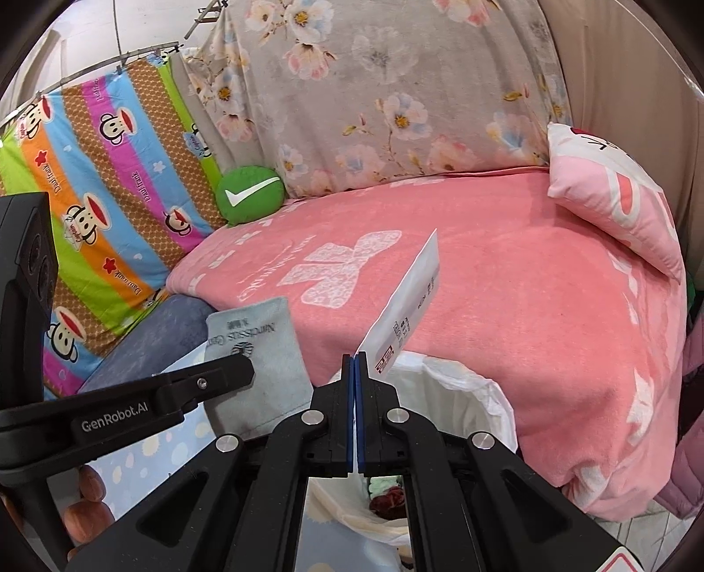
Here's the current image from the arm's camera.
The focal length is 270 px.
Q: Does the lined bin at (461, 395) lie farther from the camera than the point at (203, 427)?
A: nope
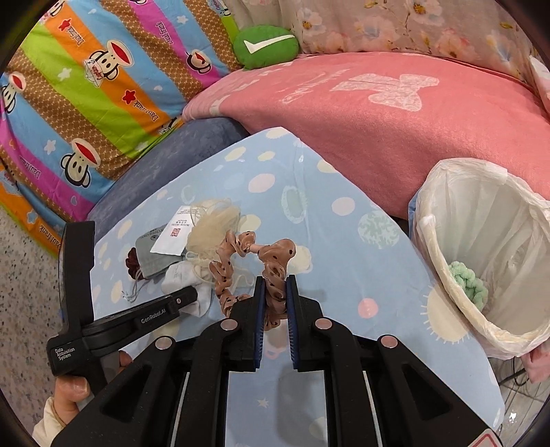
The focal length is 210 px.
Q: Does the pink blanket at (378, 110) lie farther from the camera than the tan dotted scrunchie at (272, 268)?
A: yep
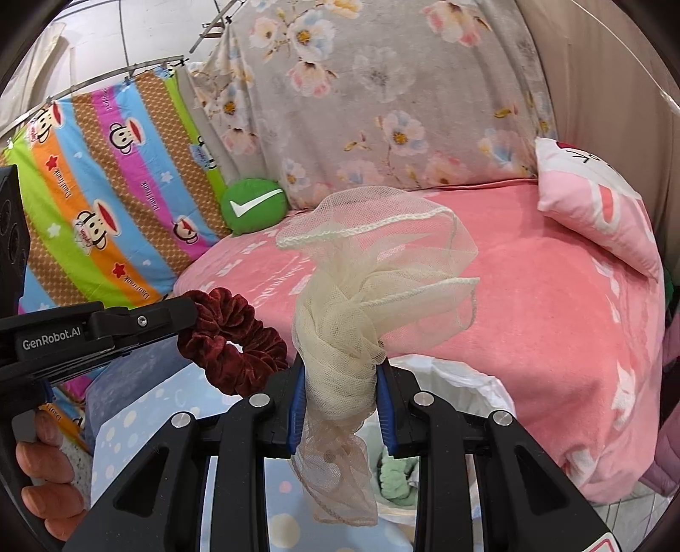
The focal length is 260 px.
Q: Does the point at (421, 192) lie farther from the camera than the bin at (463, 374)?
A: yep
